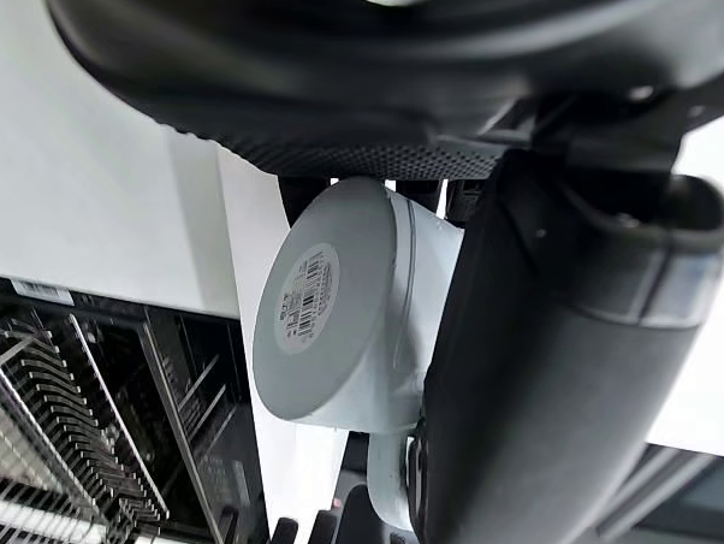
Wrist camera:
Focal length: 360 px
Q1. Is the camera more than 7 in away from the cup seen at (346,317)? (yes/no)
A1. No

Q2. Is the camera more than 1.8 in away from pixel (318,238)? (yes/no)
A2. Yes

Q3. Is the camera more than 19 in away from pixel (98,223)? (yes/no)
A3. No

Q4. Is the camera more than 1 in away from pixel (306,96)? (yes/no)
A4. Yes

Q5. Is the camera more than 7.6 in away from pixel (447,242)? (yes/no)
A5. No

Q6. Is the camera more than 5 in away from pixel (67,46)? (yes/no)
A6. No

